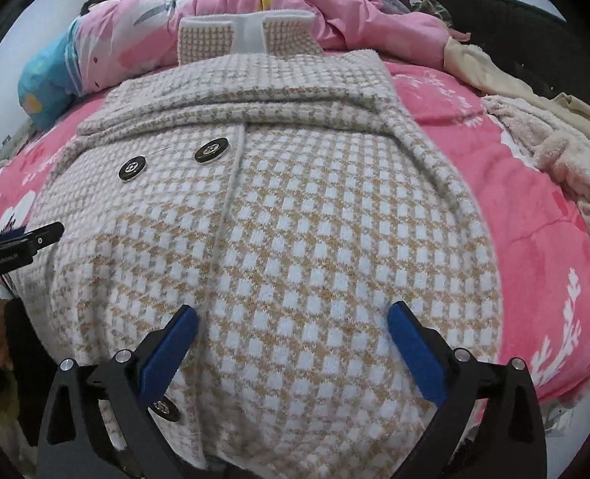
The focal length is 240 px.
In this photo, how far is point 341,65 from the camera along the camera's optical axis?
0.236 meters

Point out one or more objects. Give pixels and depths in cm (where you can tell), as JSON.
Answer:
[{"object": "collar", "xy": [248, 30]}, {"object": "checked coat", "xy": [294, 237], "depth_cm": 12.7}]

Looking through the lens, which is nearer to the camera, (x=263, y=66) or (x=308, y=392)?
(x=308, y=392)

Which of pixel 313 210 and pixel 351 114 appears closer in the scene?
pixel 313 210

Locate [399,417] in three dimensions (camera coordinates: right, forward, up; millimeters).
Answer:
(51, 82, -85)

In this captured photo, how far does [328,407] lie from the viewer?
91 mm

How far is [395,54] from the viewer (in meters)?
0.365

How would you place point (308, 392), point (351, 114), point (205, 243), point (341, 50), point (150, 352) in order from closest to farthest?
point (150, 352) < point (308, 392) < point (205, 243) < point (351, 114) < point (341, 50)

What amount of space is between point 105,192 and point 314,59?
301mm

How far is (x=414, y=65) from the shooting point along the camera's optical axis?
1.213 ft

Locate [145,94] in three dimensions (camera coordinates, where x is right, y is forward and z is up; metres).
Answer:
(-0.195, 0.220, 0.191)

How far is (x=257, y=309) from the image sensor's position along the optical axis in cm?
10.9

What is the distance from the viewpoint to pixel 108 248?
0.376ft

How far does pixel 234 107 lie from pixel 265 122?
32mm

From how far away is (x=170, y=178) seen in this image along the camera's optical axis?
15.0 centimetres

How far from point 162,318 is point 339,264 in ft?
0.322

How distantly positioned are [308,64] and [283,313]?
0.971ft

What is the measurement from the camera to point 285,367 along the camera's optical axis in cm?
9.9
